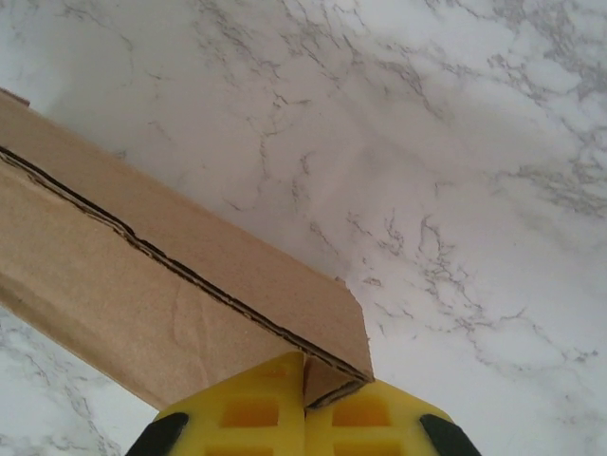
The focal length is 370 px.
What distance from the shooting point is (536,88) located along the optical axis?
27.9cm

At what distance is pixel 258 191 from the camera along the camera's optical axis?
0.288 metres

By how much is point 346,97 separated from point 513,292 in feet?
0.622

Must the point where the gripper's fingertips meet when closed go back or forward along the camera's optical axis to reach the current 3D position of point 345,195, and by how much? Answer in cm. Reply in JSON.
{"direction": "forward", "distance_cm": 18.9}

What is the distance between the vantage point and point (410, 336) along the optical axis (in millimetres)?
266

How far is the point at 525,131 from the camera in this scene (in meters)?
0.276

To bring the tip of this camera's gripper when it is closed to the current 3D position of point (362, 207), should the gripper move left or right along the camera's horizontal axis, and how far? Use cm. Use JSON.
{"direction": "right", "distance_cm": 4.4}

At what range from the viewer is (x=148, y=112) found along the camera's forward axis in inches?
11.96

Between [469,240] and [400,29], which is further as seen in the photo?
[400,29]

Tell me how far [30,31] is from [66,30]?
33 millimetres

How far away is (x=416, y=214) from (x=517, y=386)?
0.451ft

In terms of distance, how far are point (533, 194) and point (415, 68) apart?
0.129 m

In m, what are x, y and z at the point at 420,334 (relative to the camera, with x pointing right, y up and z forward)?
(0.084, -0.074, 0.266)

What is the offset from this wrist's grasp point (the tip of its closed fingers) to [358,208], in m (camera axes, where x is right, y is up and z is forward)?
(0.041, 0.053, 0.187)

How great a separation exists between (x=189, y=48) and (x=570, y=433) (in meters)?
0.402

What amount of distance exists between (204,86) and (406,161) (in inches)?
6.77

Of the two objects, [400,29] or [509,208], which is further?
[400,29]

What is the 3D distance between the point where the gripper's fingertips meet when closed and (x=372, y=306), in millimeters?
185

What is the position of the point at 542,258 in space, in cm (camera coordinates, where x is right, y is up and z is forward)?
(17.1, -2.0, 26.5)

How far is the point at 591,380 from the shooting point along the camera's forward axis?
25.3 cm

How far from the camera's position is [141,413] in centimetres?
27.5

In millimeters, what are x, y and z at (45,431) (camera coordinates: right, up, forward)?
(-194, -151, 279)

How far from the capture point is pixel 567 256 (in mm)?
263

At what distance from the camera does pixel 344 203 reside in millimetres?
281

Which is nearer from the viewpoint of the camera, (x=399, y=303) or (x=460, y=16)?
(x=399, y=303)
